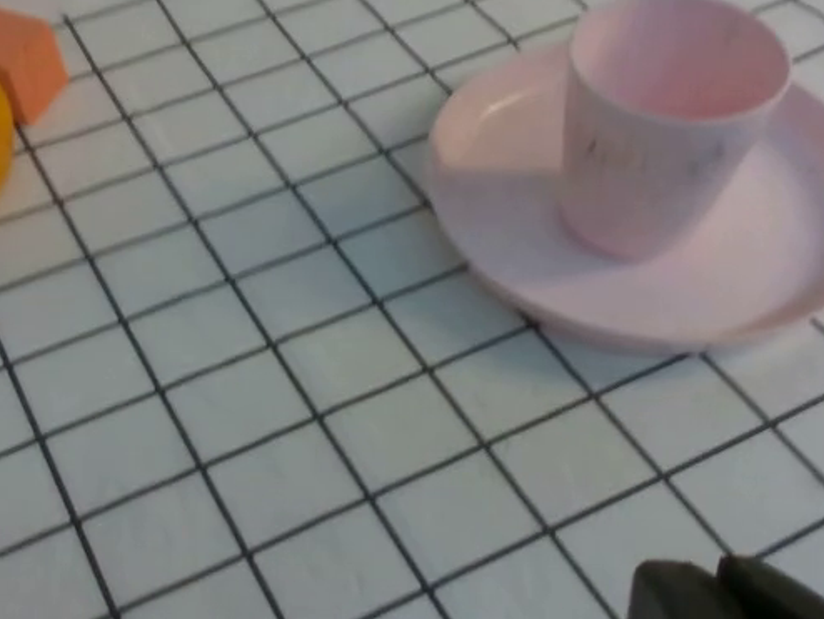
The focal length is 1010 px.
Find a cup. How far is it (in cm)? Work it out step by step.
Pixel: (669, 124)
Edge pixels: (568, 70), (736, 168)
Span in the image = √((736 − 568)² + (168 − 70)²) = 194 px
Physical span ≈ 7.1 cm
Depth = focal length × physical span ÷ span in the image = 1010 × 7.1 ÷ 194 = 37.0 cm
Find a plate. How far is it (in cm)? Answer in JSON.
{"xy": [766, 249], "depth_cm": 42.1}
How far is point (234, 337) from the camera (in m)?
0.405
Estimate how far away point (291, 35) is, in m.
0.521
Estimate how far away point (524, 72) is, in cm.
47.5
